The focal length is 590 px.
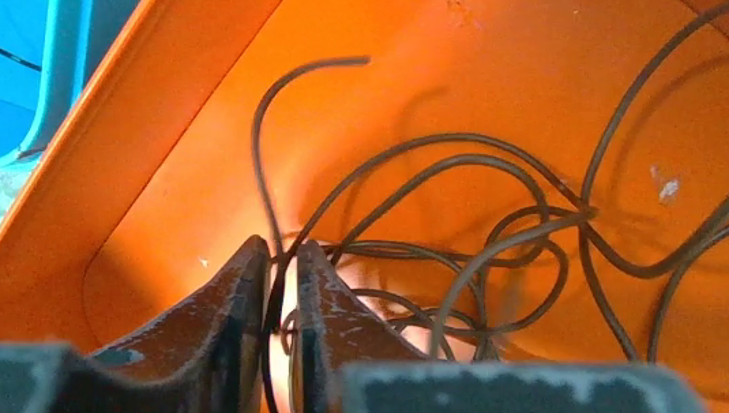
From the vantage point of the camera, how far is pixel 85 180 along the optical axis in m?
0.136

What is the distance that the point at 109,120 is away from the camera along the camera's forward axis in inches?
4.83

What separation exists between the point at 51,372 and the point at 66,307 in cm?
16.5

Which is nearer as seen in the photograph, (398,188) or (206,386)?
(206,386)

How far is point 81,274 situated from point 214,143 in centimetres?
6.7

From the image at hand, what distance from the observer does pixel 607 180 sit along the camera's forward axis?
139 mm

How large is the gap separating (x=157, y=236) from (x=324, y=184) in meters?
0.058

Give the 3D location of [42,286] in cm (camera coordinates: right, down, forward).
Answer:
(-9.4, 2.4, 16.5)

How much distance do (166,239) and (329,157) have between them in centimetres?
5.9

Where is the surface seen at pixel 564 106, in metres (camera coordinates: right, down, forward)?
(0.045, -0.023, 0.138)

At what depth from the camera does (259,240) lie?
0.505ft

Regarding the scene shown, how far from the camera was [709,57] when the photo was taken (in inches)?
5.04

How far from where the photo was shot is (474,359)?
153 mm

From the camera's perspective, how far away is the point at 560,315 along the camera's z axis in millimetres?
148

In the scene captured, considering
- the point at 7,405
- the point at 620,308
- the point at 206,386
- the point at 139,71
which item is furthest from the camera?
the point at 620,308

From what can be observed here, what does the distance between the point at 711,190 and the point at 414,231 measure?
0.066m

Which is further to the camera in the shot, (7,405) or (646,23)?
(646,23)

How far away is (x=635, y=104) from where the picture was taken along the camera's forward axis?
0.439 ft

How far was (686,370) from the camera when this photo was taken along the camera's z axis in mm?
143

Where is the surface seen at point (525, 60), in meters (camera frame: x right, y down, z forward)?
(0.037, -0.034, 0.138)

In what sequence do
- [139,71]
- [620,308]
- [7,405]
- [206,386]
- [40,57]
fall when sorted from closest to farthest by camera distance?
[7,405]
[206,386]
[139,71]
[620,308]
[40,57]

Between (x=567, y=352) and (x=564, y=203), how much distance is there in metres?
0.037

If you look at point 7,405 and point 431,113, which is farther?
point 431,113
